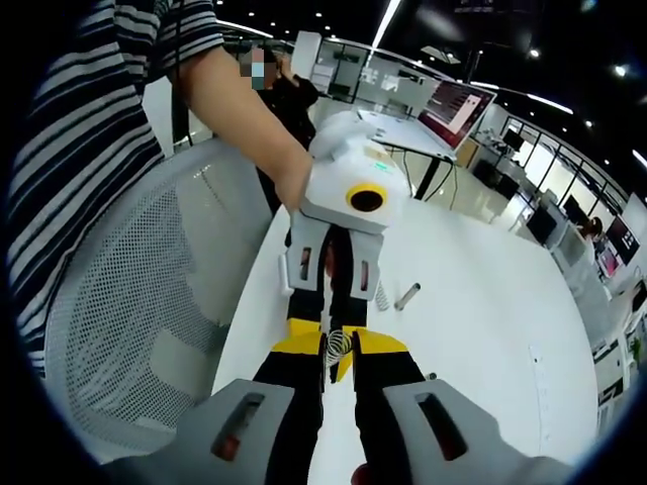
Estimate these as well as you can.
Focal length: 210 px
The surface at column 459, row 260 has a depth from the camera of 0.430 metres.
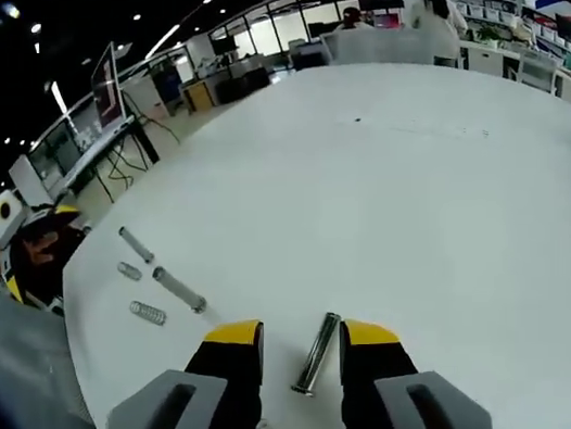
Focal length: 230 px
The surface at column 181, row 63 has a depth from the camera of 4.333 metres.
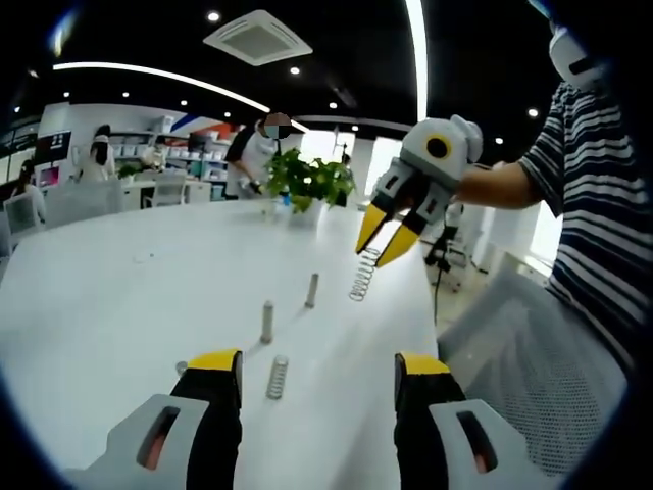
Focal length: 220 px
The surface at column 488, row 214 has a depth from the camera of 3.659 metres.
